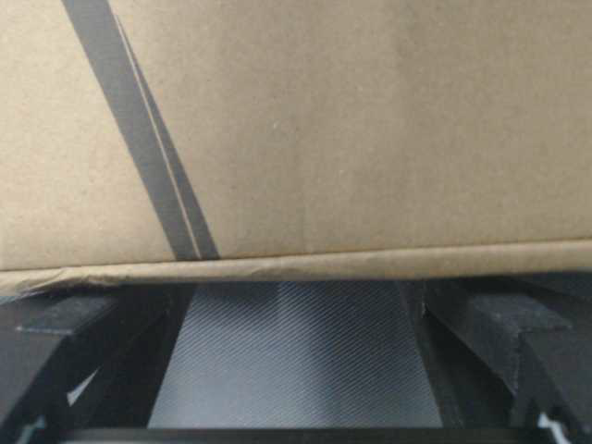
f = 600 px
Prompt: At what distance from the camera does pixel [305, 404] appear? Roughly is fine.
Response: Close to 7 inches.

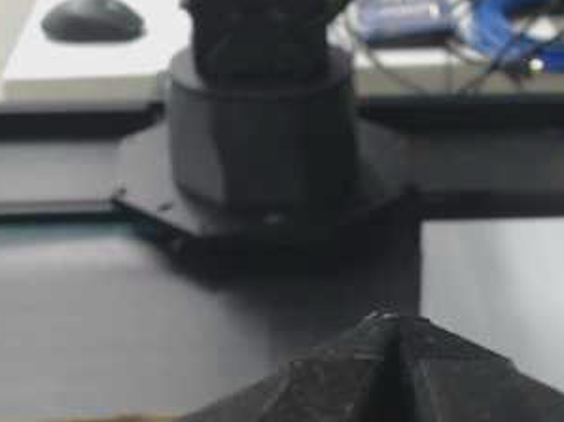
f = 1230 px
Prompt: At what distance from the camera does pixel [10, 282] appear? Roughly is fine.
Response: Close to 31 inches.

